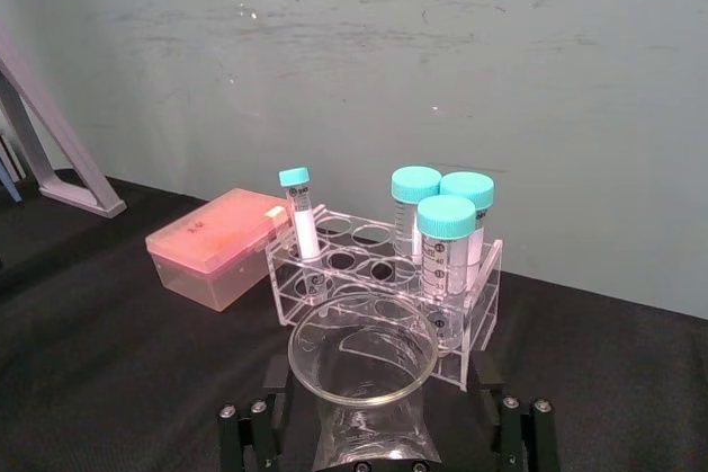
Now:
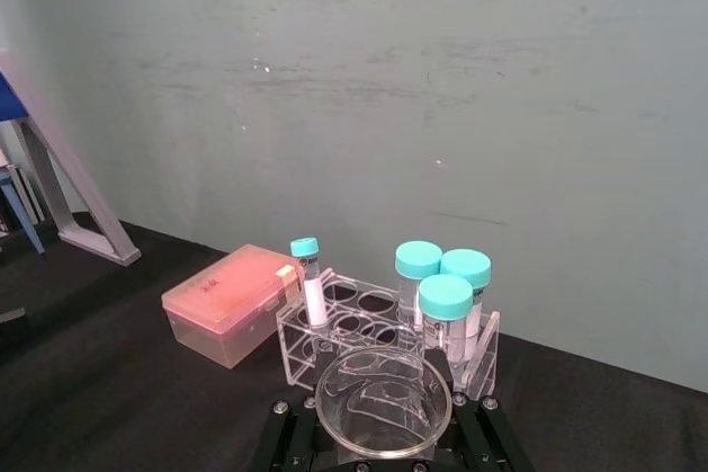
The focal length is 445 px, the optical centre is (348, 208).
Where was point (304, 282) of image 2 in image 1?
[295, 214]
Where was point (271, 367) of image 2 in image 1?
[262, 310]
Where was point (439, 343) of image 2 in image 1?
[440, 266]
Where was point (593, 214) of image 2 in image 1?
[596, 157]
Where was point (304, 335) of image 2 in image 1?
[296, 271]
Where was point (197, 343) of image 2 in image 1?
[184, 286]
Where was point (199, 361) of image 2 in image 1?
[187, 305]
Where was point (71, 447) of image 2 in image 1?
[53, 390]
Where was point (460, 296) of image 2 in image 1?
[463, 214]
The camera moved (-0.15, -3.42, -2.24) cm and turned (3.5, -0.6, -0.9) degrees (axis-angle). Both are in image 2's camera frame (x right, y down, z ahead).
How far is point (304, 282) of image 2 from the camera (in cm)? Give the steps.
Same point in image 1: (295, 214)
Lens distortion: small
Corrected for the turn = (295, 214) rotated by (-3.5, 0.6, 0.9) degrees = (299, 240)
Shift in y = 240 - 282 = -42 px
Pixels from centre = 240 - 208 = 32 px
Depth = (focal length * move down - pixels from centre * move ahead) / shift = (445 * (-3.42) - 32 * (-2.24)) / (-42) = (-1521.9 - (-71.68)) / (-42) = -1450.22 / (-42) = 34.5 cm
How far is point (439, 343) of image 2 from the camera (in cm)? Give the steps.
Same point in image 1: (440, 266)
Lens distortion: small
Corrected for the turn = (440, 266) rotated by (-3.5, 0.6, 0.9) degrees = (445, 296)
Shift in y = 296 - 343 = -47 px
Pixels from centre = 296 - 208 = 88 px
Depth = (focal length * move down - pixels from centre * move ahead) / shift = (445 * (-3.42) - 88 * (-2.24)) / (-47) = (-1521.9 - (-197.12)) / (-47) = -1324.78 / (-47) = 28.2 cm
